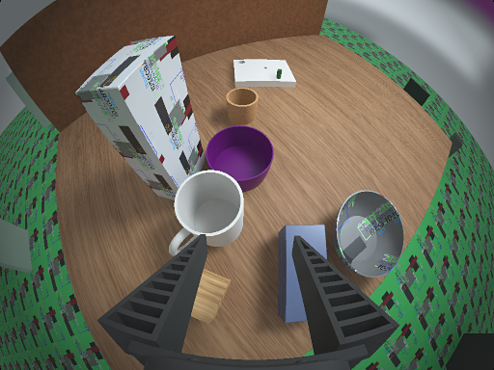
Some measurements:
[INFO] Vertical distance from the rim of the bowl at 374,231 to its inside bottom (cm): 4.1
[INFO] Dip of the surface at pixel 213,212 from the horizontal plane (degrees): 0
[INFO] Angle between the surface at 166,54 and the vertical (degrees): 0
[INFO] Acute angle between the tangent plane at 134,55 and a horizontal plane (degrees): 0
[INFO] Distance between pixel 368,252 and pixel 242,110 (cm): 31.8
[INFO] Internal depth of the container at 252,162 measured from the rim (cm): 4.5
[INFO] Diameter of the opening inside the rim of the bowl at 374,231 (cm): 12.4
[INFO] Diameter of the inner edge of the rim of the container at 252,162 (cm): 9.4
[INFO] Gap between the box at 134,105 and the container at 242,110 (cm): 9.4
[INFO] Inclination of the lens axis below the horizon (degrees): 64
